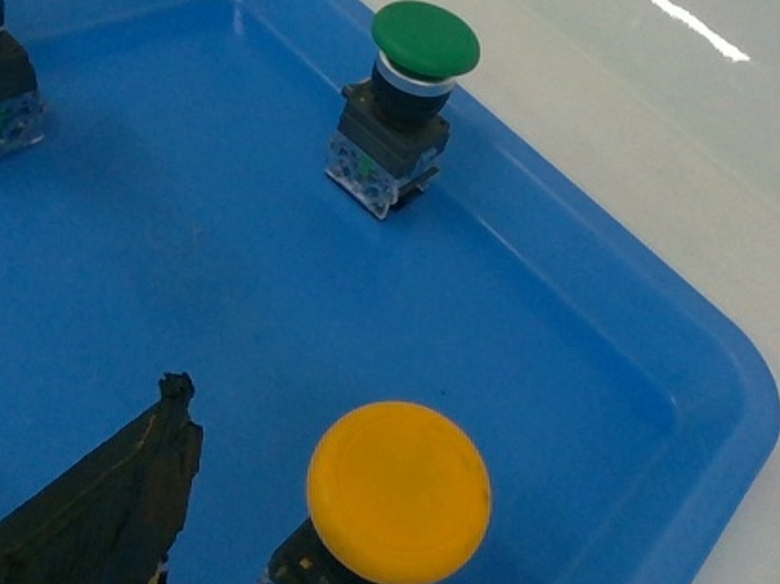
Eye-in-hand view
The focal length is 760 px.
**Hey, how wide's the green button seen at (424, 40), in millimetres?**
About 37 millimetres

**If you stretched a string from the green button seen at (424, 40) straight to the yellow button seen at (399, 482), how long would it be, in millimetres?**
About 156 millimetres

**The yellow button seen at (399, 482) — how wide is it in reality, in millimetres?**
About 37 millimetres

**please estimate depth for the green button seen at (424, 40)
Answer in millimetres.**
About 254 millimetres

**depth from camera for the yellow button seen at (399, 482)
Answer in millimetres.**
About 151 millimetres

